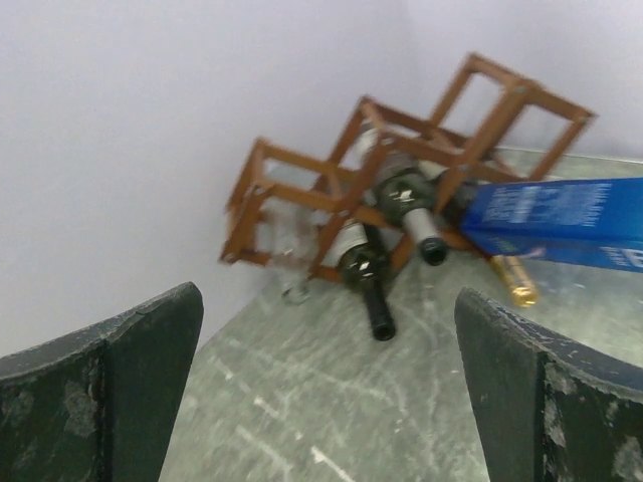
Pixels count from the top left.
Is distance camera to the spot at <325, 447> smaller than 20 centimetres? No
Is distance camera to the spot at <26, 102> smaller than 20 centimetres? No
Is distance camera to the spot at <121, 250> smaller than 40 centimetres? No
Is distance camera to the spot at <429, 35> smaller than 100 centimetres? Yes
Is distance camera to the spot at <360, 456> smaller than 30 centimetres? No
